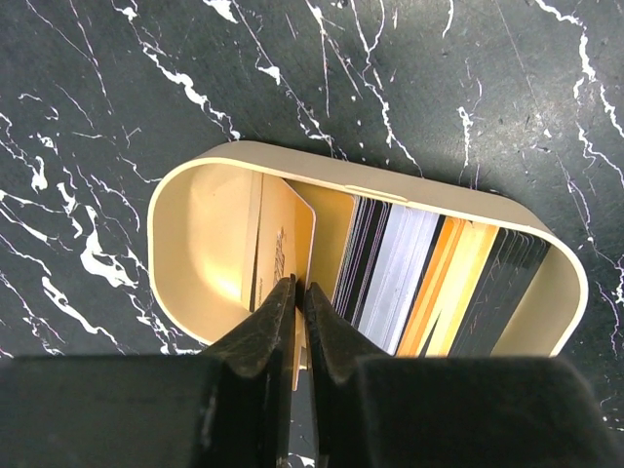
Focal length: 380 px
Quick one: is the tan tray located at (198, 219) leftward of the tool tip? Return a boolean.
true
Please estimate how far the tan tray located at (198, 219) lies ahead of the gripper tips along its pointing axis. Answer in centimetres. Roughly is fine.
about 6 centimetres
